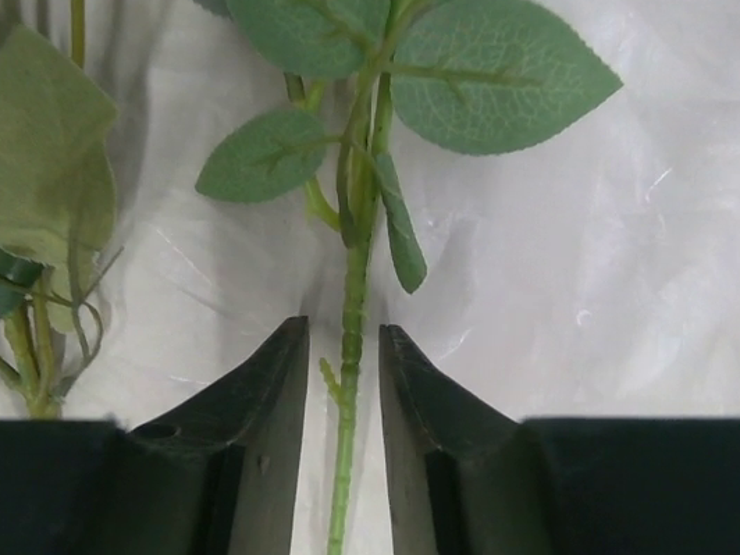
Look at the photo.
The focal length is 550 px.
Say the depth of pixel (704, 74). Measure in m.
About 0.137 m.
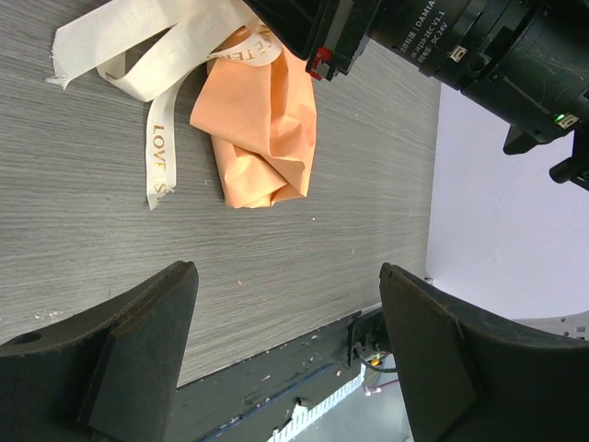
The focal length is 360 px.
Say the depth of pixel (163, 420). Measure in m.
About 0.109 m.
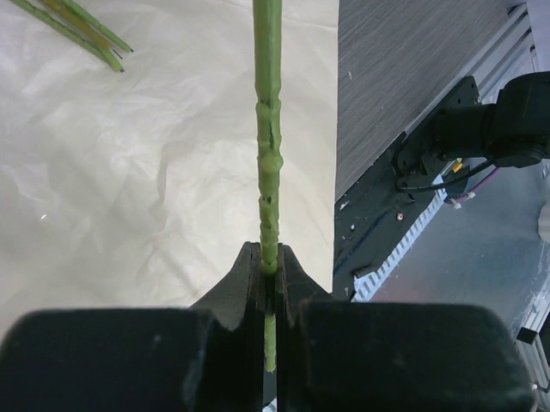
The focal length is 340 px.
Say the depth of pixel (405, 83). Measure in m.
About 0.401 m.
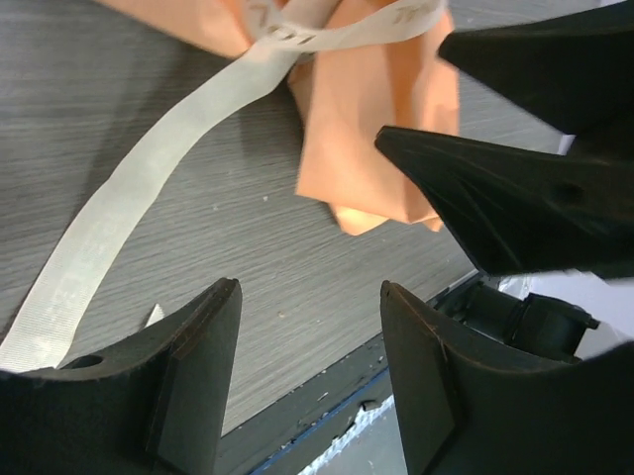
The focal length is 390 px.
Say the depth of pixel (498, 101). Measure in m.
About 0.424 m.
